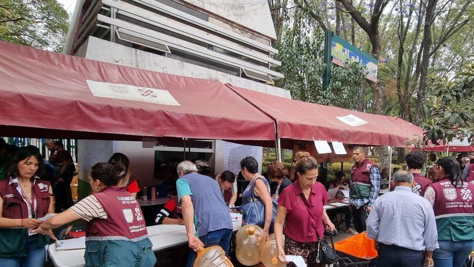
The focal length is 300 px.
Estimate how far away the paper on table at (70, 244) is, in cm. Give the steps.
Edge pixels: (54, 244), (85, 241)
Real size ≈ 33.7 cm
Size in the image = √((85 - 54)² + (244 - 241)²) = 31 px
Distance = focal length × real size / size in the image = 300 × 33.7 / 31 = 326.1 cm
